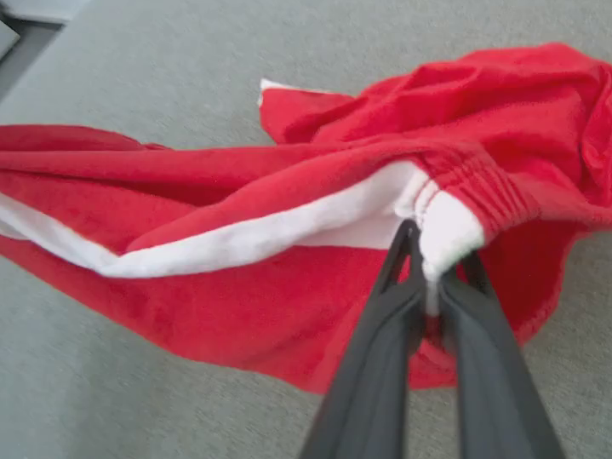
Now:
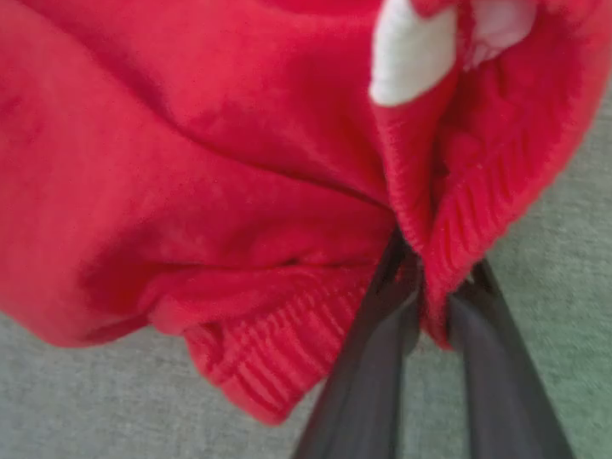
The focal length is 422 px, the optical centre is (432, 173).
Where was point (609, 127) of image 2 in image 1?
out of view
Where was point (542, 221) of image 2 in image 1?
out of view
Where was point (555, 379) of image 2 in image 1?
out of view
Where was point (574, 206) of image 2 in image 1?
out of view
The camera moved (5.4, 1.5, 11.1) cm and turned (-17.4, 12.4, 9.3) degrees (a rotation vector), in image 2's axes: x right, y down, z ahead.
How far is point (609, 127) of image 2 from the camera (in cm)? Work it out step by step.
In image 1: out of view, so can't triangulate
Depth by eye ≈ 10.4 cm
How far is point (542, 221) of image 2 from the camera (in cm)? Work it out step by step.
In image 1: out of view, so can't triangulate
Depth by eye ≈ 10.2 cm
